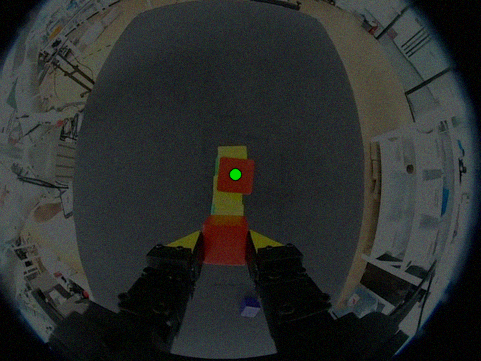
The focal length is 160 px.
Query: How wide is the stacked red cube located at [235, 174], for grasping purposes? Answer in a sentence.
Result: It's about 3 cm across.
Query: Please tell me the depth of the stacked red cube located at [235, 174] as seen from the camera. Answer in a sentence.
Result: The camera is 13 cm from the stacked red cube located at [235, 174].
